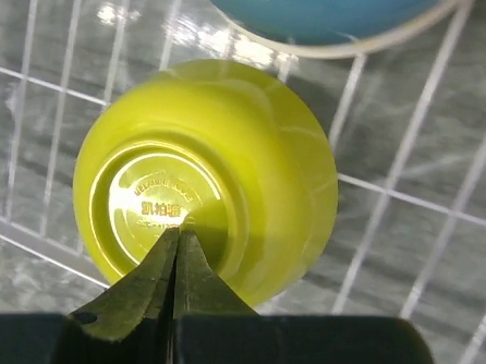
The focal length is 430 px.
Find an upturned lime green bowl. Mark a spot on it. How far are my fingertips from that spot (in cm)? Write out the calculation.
Where the fingertips would meet: at (179, 239), depth ≈ 14.9 cm
Upturned lime green bowl: at (219, 145), depth ≈ 13.9 cm
Ahead = object depth - fingertip depth = 13.9 - 14.9 = -1.0 cm
Right of the fingertips ≈ 1.3 cm
Down from the fingertips ≈ -3.2 cm
Straight-line distance = √(ahead² + right² + down²) = √((-1.0)² + 1.3² + (-3.2)²) = 3.6 cm
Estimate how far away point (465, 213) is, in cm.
19.9
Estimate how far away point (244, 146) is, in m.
0.140
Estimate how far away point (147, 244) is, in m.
0.154
